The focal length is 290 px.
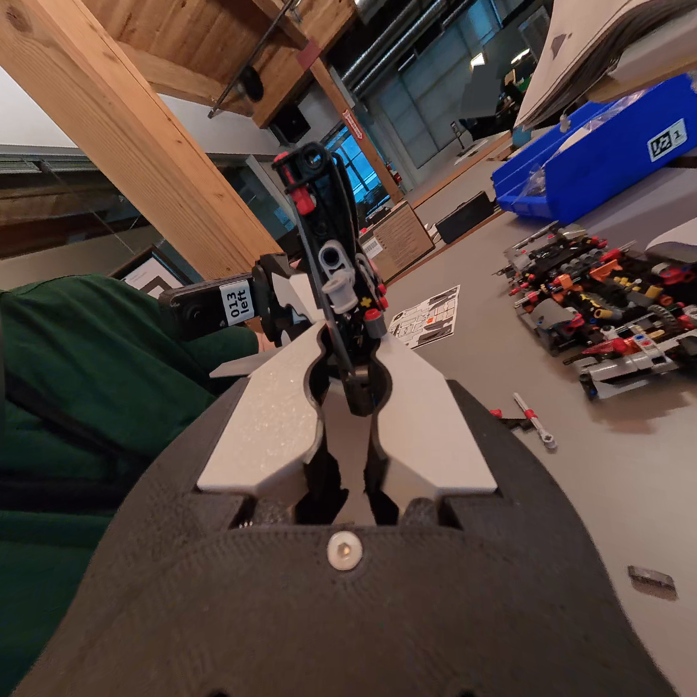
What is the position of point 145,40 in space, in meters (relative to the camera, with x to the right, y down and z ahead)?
(-2.017, -3.068, 2.910)

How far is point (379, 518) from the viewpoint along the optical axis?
0.264 metres

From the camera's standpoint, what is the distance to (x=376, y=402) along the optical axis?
113 millimetres

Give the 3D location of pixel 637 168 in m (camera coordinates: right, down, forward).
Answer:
(0.402, -0.250, 0.407)

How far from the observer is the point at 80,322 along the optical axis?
0.330 meters

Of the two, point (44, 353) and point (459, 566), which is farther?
point (44, 353)

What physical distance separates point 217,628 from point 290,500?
30mm

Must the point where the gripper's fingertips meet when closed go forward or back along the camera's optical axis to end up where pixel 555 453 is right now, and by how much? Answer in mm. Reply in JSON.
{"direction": "forward", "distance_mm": 60}

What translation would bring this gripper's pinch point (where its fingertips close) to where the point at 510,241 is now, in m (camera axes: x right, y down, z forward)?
(0.298, -0.182, 0.388)

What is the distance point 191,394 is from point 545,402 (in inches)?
15.28

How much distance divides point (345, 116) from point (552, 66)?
519.3 cm

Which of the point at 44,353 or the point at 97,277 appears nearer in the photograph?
the point at 44,353

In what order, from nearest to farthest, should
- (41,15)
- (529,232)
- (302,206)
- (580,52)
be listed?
(302,206) < (580,52) < (529,232) < (41,15)

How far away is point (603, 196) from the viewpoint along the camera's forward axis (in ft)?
1.400

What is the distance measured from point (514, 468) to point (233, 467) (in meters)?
0.064

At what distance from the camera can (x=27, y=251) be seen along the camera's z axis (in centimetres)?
208.8

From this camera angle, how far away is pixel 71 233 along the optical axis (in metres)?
2.393

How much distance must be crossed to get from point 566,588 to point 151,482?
3.20 inches

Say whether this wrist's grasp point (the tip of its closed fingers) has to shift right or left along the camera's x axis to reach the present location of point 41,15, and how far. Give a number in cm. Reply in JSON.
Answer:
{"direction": "left", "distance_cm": 60.6}

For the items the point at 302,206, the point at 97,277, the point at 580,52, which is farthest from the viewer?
the point at 97,277

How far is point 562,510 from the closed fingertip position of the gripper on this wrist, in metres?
0.113

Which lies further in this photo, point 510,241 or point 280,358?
point 510,241

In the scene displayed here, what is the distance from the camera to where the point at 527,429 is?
240 mm

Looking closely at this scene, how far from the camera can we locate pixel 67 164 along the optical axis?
1.996m

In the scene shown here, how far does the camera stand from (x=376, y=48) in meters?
4.637

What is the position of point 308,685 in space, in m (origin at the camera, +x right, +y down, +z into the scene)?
(-0.005, 0.042, 0.037)

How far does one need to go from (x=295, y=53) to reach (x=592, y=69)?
565.2 cm
